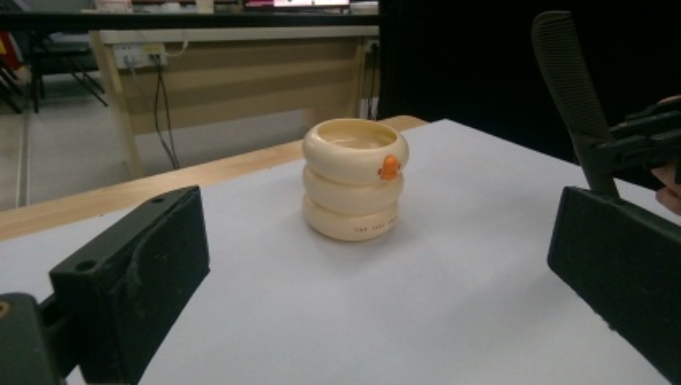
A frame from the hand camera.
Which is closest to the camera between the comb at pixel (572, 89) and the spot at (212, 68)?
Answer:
comb at pixel (572, 89)
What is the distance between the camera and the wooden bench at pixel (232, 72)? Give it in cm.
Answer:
154.4
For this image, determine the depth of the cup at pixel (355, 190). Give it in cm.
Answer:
31.6
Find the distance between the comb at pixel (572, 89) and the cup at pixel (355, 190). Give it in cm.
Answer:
19.1
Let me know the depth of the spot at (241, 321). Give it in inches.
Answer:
10.4
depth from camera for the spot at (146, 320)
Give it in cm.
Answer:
6.7
